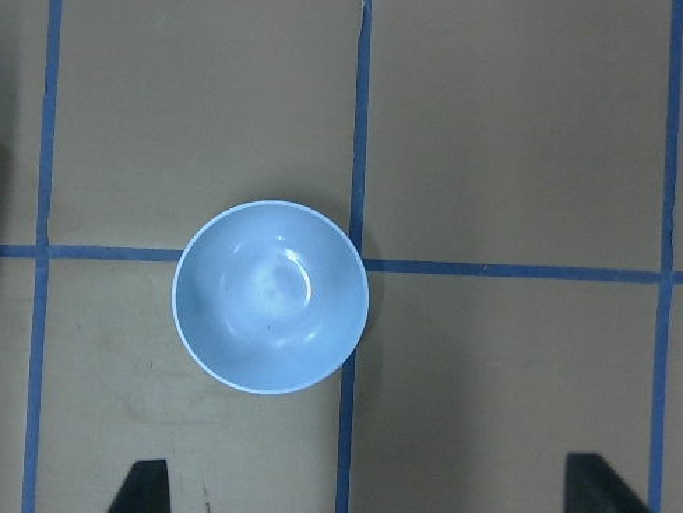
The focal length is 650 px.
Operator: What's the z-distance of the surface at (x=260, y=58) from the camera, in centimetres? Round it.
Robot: 48 centimetres
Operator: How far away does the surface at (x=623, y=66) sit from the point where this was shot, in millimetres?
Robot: 493 millimetres
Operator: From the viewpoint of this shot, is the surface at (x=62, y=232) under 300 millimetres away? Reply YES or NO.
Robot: NO
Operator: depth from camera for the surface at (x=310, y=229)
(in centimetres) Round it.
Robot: 47 centimetres
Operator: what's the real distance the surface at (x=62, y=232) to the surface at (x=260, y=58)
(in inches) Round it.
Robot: 8 inches
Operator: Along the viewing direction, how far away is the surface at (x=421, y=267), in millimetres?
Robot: 501 millimetres
